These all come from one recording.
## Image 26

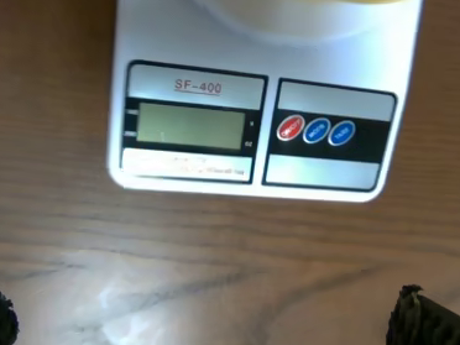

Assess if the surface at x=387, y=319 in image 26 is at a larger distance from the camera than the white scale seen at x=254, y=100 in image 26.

yes

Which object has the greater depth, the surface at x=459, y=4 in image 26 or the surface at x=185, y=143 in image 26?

the surface at x=459, y=4 in image 26

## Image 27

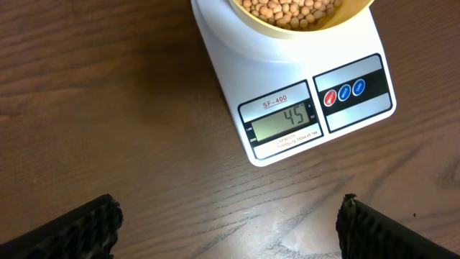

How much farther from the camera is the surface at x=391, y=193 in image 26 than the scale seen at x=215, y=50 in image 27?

0.048 m

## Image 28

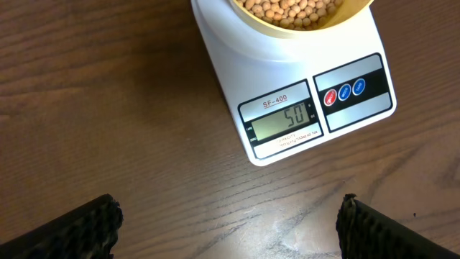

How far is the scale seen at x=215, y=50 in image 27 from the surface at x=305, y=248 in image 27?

about 0.213 m

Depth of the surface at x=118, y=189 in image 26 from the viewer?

about 0.209 m

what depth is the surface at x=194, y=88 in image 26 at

about 0.191 m

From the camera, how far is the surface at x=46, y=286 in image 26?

about 0.208 m

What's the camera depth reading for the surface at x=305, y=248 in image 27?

about 0.236 m

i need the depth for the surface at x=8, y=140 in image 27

about 0.218 m

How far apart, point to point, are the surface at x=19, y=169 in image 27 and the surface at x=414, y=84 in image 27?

about 0.398 m

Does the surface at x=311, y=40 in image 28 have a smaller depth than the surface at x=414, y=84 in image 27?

yes

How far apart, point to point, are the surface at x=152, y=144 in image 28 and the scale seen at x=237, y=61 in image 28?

about 0.113 m

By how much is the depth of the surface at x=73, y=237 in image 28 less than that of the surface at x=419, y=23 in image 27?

0.165 m

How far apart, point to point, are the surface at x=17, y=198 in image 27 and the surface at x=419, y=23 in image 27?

about 0.432 m

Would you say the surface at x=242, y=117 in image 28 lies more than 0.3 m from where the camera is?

no

